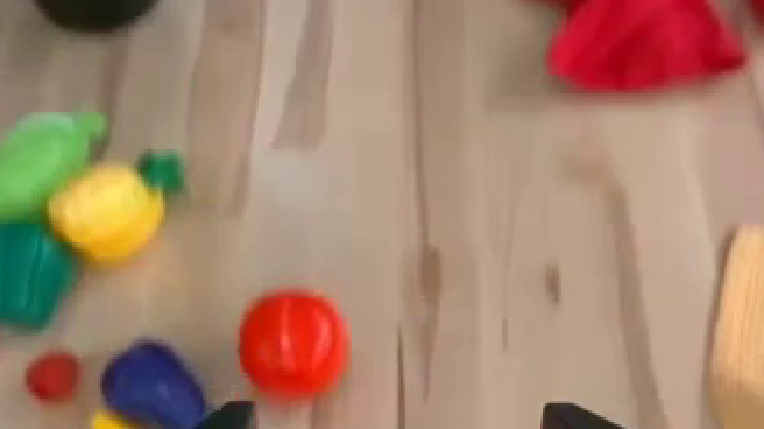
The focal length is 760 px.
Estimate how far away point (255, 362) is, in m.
0.359
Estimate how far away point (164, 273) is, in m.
0.415
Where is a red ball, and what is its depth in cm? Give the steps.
Location: (292, 334)
Opposite edges: (241, 345), (348, 345)
Apparent size = 348 - 241 = 107 px
True size ≈ 5.1 cm
Distance from the camera = focal length · true size / apparent size = 760 · 5.1 / 107 = 36.2 cm
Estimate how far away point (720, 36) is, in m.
0.474
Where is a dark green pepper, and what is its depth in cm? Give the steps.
Location: (22, 259)
Opposite edges: (25, 222), (25, 329)
Apparent size = 329 - 222 = 107 px
True size ≈ 5.3 cm
Distance from the camera = focal length · true size / apparent size = 760 · 5.3 / 107 = 37.6 cm
